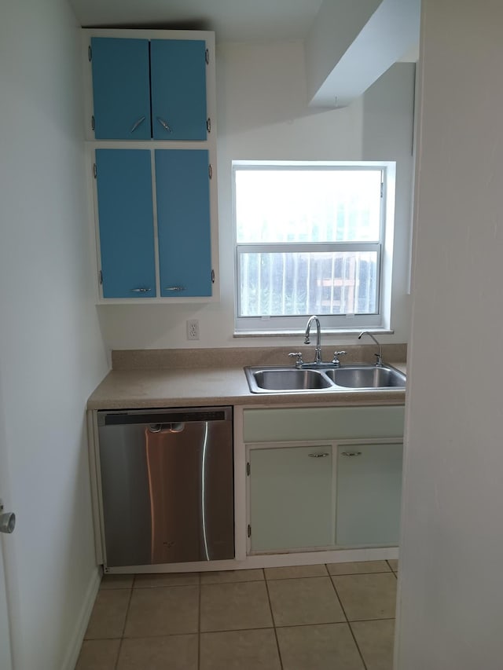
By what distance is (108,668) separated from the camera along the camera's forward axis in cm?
186

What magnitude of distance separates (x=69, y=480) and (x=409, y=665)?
1.32 m

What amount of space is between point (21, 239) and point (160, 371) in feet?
4.49

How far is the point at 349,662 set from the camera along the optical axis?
1.89m

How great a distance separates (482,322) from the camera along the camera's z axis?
968mm

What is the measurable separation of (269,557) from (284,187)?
1.99 m

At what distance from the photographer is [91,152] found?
231 cm

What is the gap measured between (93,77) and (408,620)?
243 cm

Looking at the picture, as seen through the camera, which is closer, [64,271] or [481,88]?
[481,88]

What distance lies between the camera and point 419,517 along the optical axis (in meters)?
1.23

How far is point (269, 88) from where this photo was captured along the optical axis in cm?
262

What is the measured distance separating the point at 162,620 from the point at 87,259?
1.62 m

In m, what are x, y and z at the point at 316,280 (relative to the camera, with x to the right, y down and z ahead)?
(0.38, -0.33, 2.93)

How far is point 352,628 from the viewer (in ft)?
6.75

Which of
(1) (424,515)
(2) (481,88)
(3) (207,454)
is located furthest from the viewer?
(3) (207,454)

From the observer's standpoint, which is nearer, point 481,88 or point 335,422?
point 481,88

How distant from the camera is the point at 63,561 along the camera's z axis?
1.79m

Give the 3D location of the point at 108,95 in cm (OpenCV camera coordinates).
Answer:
(-66, -110, 228)

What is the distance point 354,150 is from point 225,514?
203cm

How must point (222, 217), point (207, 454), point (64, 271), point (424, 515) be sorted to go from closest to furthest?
point (424, 515), point (64, 271), point (207, 454), point (222, 217)

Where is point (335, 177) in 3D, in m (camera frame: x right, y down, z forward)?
(0.49, -0.92, 2.86)

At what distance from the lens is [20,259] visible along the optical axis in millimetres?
1444
